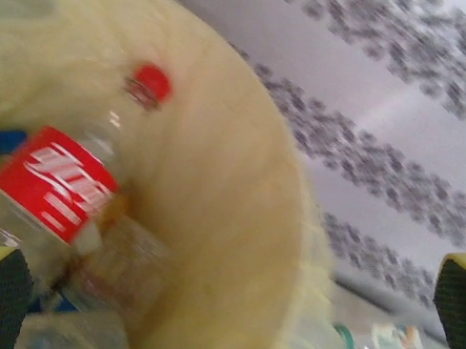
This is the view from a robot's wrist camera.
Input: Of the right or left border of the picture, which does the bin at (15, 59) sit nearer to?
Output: left
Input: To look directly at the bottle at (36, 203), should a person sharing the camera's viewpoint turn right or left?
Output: left
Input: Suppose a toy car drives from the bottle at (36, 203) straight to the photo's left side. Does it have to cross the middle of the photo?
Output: no
